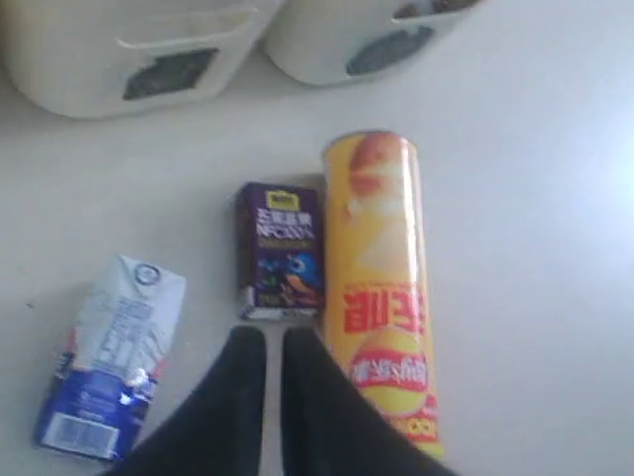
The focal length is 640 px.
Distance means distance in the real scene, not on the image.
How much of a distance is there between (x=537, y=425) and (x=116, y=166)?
0.344 m

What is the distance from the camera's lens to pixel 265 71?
49.1 cm

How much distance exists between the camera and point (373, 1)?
15.94 inches

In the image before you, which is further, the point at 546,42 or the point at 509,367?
the point at 546,42

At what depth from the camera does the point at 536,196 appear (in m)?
0.556

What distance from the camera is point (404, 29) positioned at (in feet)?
1.491

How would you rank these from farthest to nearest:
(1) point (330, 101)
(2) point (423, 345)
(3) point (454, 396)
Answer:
1. (1) point (330, 101)
2. (3) point (454, 396)
3. (2) point (423, 345)

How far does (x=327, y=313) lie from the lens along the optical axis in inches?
15.71

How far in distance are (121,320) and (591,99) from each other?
50.1 centimetres

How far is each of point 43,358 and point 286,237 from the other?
15.8 centimetres

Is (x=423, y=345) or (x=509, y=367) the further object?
(x=509, y=367)

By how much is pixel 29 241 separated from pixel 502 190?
0.365 metres

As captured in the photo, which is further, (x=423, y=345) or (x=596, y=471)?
(x=596, y=471)

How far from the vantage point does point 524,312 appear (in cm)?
50.6

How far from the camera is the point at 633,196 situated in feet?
1.979

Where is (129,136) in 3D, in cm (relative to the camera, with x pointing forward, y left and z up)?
(42.8, 12.6, 6.8)

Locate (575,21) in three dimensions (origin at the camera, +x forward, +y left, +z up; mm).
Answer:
(667, -260, 217)

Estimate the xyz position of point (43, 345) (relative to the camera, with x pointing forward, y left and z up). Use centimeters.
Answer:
(36.1, 15.4, -6.0)

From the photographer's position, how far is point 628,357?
53.1cm

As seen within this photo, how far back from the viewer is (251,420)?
8.6cm

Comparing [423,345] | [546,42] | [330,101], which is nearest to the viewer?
[423,345]

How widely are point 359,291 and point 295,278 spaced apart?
0.042 metres

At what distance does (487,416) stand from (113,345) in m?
0.268
